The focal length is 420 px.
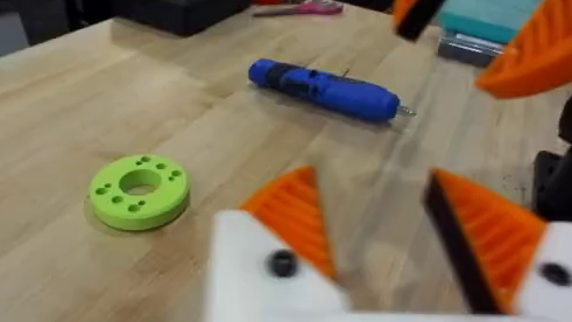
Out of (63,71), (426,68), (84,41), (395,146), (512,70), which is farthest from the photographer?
(426,68)

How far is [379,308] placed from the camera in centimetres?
33.6

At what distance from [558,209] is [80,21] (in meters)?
2.886

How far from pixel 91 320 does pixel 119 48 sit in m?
0.476

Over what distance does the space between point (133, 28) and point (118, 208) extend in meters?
0.462

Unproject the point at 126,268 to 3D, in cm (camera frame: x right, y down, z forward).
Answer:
(-12.9, 8.7, 33.7)

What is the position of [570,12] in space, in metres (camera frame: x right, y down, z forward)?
(0.116, -0.061, 0.178)

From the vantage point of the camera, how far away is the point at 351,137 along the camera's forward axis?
528 mm

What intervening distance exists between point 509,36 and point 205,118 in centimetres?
54.4

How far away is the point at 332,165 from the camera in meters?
0.478

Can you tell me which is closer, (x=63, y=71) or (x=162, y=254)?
(x=162, y=254)

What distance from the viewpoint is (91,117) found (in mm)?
499

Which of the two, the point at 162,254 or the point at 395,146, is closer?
the point at 162,254

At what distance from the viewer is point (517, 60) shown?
0.192 meters

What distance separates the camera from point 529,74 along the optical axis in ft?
0.608

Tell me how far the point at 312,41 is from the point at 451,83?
245 mm

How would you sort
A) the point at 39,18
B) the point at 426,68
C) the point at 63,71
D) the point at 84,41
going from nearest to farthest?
the point at 63,71
the point at 84,41
the point at 426,68
the point at 39,18

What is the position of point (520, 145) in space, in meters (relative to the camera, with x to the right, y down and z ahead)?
(0.302, -0.020, 0.558)

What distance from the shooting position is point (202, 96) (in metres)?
0.567

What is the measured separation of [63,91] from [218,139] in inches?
8.72

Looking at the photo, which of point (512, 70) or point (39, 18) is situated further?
point (39, 18)

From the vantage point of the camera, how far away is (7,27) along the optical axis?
4.579 ft

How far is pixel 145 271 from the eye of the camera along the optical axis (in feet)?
1.106
